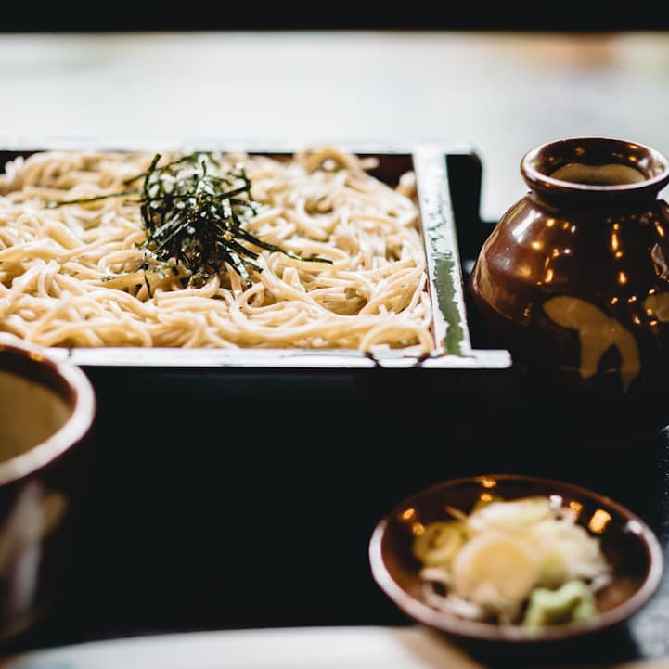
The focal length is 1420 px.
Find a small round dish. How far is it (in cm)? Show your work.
Pixel: (464, 494)
Endpoints: (369, 549), (662, 563)
Size in pixels = sqrt((662 - 369)^2 + (563 - 549)^2) = 293 px
Real size ≈ 9.5 cm
Depth = focal length * real size / size in pixels = 1420 * 9.5 / 293 = 46.0 cm
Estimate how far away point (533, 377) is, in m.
0.52
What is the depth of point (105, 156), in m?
0.72
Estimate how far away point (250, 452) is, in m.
0.52
